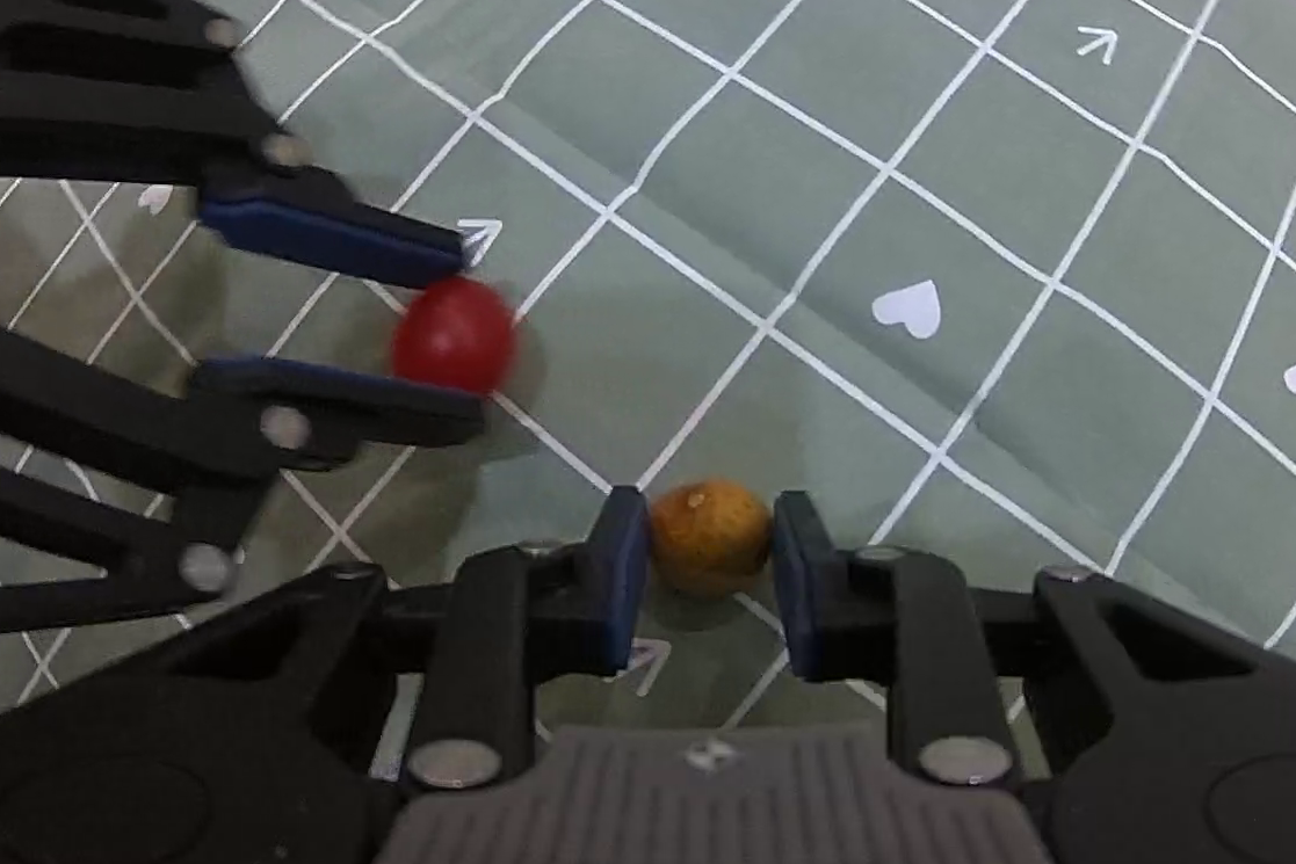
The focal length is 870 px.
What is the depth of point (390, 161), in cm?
21.6
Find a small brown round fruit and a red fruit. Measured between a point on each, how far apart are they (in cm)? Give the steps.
Small brown round fruit: at (709, 531), depth ≈ 13.9 cm
Red fruit: at (457, 338), depth ≈ 17.0 cm
Offset across the image ≈ 5.9 cm
Depth offset = 17.0 - 13.9 = 3.1 cm
Total distance = sqrt(offset across the image^2 + depth offset^2) = sqrt(5.9^2 + 3.1^2) = 6.7 cm
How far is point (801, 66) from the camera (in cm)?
21.7
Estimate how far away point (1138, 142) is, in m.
0.204
